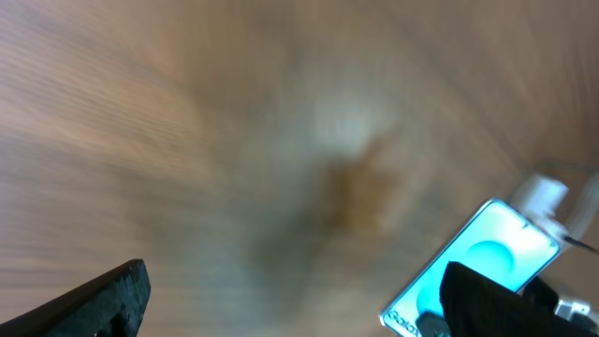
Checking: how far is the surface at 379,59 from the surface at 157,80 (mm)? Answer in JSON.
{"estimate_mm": 147}
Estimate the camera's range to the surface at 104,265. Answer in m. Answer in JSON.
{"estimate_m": 0.180}
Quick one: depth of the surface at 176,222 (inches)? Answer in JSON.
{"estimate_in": 7.5}
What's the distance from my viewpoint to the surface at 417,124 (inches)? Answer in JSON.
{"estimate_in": 10.6}
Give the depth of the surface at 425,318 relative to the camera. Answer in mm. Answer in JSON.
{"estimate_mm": 257}
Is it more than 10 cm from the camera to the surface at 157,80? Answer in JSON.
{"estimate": true}
